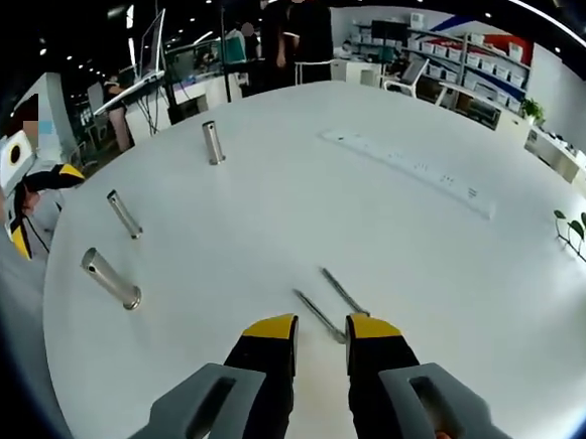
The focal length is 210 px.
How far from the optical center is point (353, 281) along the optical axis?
153 mm

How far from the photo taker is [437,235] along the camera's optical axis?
0.175 m

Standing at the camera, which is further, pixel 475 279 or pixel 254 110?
pixel 254 110

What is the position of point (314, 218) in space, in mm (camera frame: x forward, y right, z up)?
(204, 20, 0)

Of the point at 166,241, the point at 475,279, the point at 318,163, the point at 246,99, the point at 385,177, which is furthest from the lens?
the point at 246,99

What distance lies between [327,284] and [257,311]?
56 millimetres

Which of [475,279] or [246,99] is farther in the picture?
[246,99]

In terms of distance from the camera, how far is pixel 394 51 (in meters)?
2.541

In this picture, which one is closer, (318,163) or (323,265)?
(323,265)

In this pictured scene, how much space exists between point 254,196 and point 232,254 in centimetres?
7.8

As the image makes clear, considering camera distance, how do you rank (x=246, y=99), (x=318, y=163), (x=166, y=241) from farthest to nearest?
(x=246, y=99), (x=318, y=163), (x=166, y=241)

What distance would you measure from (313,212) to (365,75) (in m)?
3.850

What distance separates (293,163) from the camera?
0.281 m

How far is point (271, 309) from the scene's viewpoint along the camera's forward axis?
14.3 centimetres

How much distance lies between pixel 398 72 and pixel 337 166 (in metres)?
4.232

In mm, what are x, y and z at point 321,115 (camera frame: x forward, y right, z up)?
(429, 59, 230)

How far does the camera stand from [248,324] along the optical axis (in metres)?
0.135

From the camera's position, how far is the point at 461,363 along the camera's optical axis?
89 mm

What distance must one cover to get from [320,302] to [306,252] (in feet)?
0.153

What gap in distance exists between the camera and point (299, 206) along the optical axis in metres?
0.217

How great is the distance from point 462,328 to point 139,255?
307 millimetres

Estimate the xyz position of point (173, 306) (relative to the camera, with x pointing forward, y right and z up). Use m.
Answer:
(0.146, -0.099, -0.071)

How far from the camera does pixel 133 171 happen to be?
337 mm
